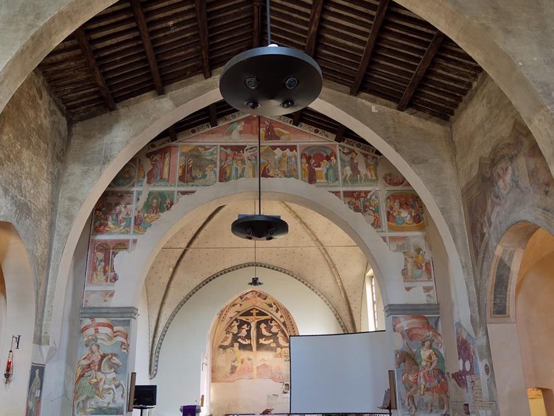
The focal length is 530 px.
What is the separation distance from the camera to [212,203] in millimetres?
13049

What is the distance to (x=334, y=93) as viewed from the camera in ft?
39.6

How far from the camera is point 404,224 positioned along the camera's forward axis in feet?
42.4

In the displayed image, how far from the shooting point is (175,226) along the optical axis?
42.1 ft

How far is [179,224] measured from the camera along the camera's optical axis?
42.5 feet

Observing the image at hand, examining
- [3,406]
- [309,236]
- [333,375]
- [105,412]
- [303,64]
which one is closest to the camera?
[303,64]

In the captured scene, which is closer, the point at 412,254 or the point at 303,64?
the point at 303,64

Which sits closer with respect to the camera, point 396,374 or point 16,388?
point 16,388

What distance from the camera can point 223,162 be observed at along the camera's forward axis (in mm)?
13290

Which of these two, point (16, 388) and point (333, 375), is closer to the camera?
point (16, 388)

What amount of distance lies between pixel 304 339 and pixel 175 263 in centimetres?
588

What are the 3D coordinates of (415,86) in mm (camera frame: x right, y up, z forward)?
(2826, 2471, 10970)

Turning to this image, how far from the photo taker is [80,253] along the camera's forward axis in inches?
488

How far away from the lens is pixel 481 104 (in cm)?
1014

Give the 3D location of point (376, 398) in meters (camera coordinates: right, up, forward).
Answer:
(2.47, -4.71, 13.04)

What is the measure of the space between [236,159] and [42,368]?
21.1 ft

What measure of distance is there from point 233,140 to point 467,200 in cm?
584

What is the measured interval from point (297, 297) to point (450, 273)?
9.02m

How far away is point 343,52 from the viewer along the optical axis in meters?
10.9

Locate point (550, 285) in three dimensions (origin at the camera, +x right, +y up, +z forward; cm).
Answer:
(602, -171, 1176)

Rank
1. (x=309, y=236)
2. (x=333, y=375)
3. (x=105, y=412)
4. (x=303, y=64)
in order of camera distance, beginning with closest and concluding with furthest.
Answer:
1. (x=303, y=64)
2. (x=105, y=412)
3. (x=333, y=375)
4. (x=309, y=236)

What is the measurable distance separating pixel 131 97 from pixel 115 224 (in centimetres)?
311

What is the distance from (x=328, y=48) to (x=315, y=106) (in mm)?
1542
